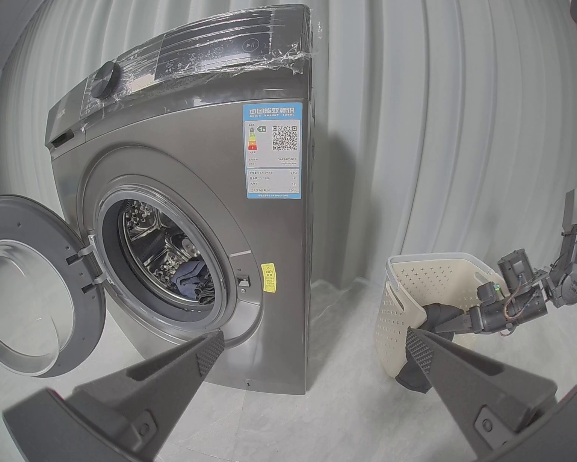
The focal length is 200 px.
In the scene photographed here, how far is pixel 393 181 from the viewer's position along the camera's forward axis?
718mm

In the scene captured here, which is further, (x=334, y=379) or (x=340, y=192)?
(x=340, y=192)

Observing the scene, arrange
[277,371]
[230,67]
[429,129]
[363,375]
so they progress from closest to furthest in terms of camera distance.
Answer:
[230,67], [277,371], [363,375], [429,129]

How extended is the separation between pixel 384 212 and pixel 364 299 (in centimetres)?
42.1

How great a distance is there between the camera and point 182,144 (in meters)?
0.22

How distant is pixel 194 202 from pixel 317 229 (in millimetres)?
651

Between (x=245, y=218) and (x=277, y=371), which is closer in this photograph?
(x=245, y=218)

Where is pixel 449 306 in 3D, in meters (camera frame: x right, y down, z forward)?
(0.349, 0.168, 0.326)

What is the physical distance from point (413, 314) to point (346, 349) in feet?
1.16

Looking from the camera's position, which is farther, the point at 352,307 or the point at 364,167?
the point at 352,307

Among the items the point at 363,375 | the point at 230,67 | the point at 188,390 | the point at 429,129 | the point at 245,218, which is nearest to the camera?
the point at 188,390

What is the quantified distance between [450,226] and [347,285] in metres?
0.60

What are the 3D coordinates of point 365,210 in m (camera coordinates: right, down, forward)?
(0.329, -0.090, 0.793)

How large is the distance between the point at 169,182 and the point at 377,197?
0.78 meters

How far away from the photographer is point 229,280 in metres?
0.31

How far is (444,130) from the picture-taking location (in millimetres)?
583

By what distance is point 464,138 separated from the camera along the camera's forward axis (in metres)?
0.61

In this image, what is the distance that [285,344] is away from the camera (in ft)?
1.17

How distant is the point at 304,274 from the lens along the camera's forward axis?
0.28 meters

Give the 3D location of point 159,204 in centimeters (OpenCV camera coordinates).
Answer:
(-19.5, -4.0, 26.8)

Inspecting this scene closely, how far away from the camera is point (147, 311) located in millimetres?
399

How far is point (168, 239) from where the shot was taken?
0.67 m

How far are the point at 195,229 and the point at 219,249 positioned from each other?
1.85 inches
